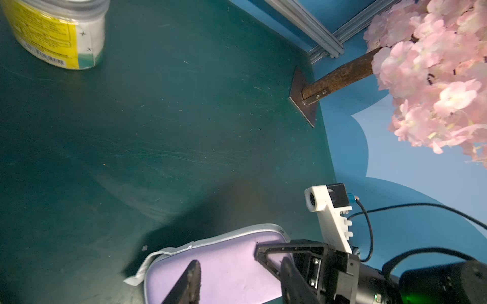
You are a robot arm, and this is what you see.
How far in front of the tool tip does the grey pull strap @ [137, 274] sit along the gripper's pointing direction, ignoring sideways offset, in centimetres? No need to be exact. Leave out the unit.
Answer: 6
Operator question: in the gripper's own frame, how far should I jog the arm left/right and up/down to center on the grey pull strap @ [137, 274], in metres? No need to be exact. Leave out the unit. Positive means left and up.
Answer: [0.12, -0.12]
